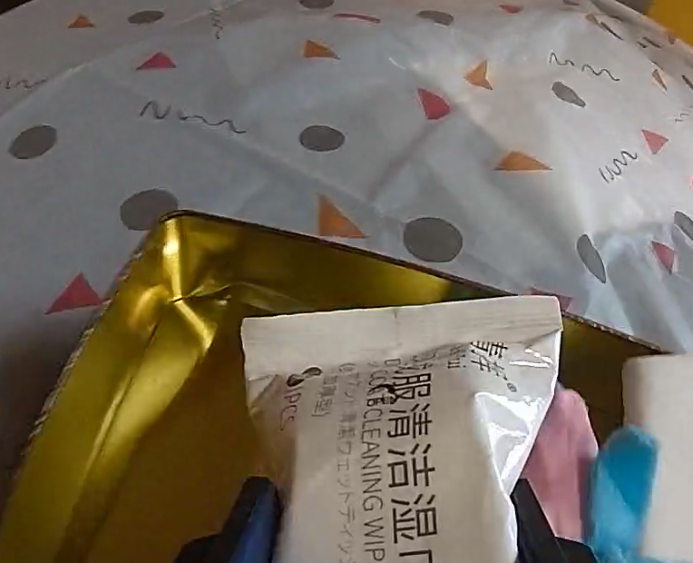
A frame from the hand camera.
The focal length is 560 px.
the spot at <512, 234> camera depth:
30 centimetres
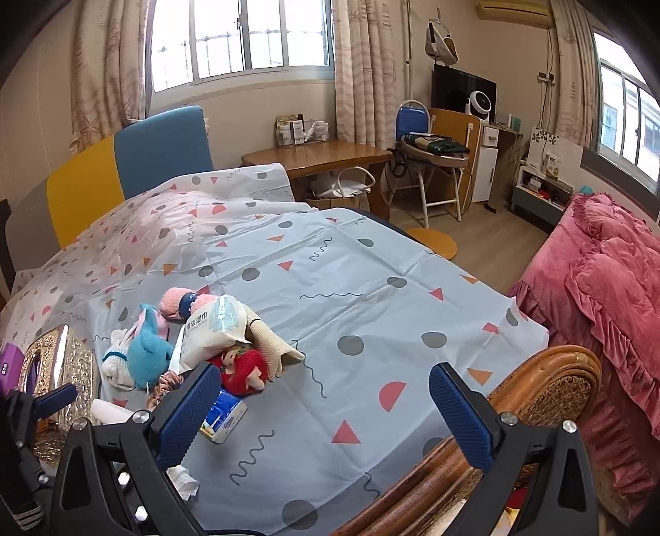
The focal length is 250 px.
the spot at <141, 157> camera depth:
68 centimetres
